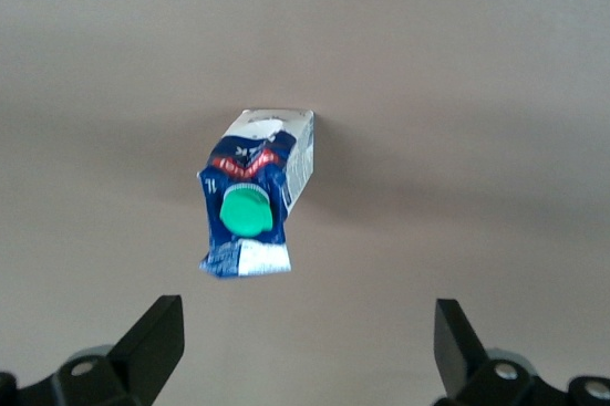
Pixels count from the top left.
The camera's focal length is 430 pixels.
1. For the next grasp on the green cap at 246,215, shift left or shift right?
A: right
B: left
B
